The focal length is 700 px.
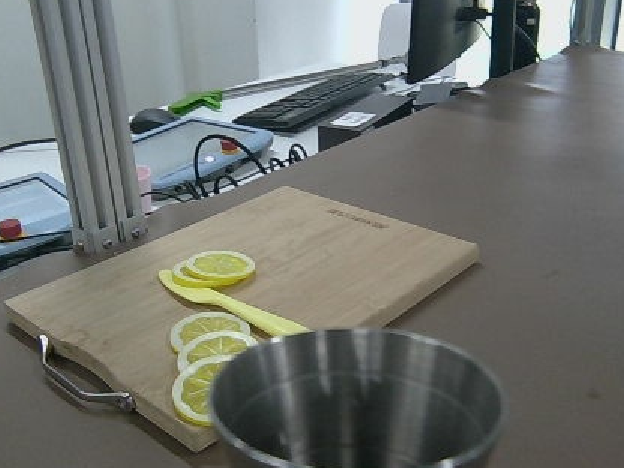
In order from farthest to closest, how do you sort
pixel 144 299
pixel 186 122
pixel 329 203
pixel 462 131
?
pixel 186 122, pixel 462 131, pixel 329 203, pixel 144 299

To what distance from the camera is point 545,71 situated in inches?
51.91

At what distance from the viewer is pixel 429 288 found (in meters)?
0.57

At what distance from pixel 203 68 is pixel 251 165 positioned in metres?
1.63

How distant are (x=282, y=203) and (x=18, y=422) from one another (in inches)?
14.01

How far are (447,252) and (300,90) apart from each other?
1019 mm

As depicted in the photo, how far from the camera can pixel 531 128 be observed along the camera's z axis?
0.99 m

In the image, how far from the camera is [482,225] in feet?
2.30

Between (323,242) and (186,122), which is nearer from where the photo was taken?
(323,242)

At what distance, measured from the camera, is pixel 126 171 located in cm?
65.2

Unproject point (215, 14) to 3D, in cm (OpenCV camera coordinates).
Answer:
(-35.5, -80.7, 257.1)

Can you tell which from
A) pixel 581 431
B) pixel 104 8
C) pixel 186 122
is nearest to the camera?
pixel 581 431

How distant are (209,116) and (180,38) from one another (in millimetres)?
1359

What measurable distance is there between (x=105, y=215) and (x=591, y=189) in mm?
520

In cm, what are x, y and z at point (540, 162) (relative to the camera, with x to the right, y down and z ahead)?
(27.9, -8.7, 86.1)

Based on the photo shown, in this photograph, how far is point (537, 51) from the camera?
1.47 m

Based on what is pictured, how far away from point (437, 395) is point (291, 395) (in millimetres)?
27

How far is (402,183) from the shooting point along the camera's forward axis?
0.81 metres

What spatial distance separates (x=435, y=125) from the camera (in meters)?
1.02

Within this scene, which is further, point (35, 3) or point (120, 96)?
point (120, 96)

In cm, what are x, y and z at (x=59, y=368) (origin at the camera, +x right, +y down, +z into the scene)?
(-18.1, 9.6, 49.4)

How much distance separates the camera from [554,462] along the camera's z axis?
1.320ft
